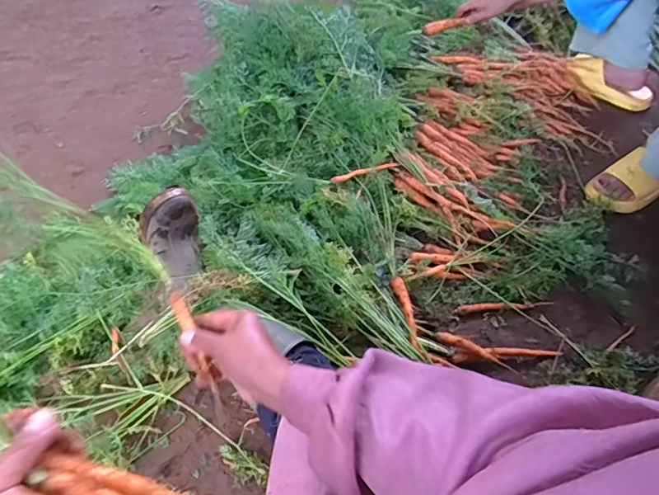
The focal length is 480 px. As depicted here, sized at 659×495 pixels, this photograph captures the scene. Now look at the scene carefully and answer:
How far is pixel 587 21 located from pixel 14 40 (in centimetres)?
159.8

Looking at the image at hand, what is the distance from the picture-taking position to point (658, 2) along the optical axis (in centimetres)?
113.5

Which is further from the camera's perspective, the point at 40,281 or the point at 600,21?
the point at 600,21

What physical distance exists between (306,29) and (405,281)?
58.2 centimetres

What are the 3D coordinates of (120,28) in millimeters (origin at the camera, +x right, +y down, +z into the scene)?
(-639, -669, 1476)

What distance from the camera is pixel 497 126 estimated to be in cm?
116.0

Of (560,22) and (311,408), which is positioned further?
(560,22)

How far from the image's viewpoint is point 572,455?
0.273m

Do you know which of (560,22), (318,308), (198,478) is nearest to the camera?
(198,478)

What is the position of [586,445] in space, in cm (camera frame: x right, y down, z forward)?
(14.3, 11.0, 26.9)

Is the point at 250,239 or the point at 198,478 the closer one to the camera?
the point at 198,478

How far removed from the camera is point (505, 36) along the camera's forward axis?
1341 mm

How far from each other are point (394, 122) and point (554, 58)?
62.9 cm

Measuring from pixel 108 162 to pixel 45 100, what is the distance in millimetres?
308

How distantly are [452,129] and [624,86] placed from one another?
507 mm

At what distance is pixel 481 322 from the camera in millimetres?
882

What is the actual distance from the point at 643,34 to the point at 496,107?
18.10 inches

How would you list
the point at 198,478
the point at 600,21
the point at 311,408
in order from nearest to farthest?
the point at 311,408 < the point at 198,478 < the point at 600,21

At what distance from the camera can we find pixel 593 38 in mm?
1209

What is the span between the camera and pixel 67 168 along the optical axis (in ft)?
3.752

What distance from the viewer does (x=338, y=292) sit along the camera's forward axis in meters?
0.835

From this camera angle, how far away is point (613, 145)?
1190 mm

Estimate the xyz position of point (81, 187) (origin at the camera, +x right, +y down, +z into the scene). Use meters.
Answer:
(-0.567, -0.137, 1.106)
